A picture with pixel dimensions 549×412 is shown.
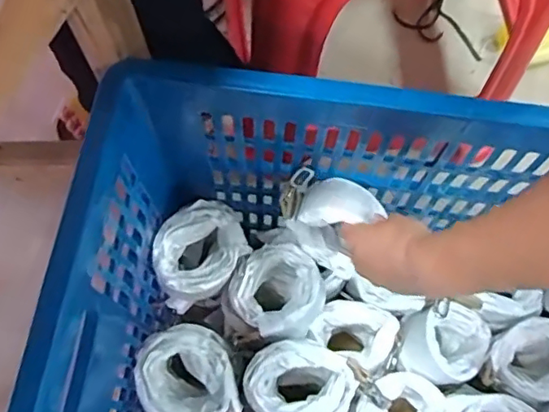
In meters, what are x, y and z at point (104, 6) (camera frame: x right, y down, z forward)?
(-0.116, -0.136, 0.382)

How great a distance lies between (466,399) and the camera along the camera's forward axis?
0.64 metres

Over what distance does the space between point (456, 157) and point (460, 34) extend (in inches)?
21.22

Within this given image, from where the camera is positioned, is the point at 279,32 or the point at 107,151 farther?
the point at 279,32

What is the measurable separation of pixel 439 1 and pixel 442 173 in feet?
1.85

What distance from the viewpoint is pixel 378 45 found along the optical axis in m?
0.96

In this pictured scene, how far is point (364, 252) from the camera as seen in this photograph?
490 mm

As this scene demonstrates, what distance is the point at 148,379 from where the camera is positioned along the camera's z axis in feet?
1.74

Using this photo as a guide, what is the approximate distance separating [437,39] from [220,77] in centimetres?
63.2

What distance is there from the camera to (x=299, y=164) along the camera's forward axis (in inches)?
21.31

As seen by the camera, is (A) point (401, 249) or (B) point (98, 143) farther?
(A) point (401, 249)

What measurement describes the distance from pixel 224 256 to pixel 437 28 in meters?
0.60

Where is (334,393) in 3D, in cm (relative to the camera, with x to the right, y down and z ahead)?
(5.9, 18.4, 55.0)

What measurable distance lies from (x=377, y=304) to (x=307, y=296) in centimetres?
13.4

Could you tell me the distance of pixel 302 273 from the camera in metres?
0.60

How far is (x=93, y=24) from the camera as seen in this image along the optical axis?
0.39 meters

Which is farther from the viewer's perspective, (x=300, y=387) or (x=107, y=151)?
(x=300, y=387)

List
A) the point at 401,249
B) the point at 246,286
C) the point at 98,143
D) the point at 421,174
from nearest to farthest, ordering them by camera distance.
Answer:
the point at 98,143
the point at 401,249
the point at 421,174
the point at 246,286

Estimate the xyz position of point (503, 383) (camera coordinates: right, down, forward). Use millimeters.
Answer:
(263, 203, 648)

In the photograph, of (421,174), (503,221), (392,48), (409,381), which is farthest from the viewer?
(392,48)

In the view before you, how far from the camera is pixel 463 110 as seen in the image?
427mm

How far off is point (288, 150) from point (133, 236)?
16.8cm

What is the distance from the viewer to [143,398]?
0.52 m
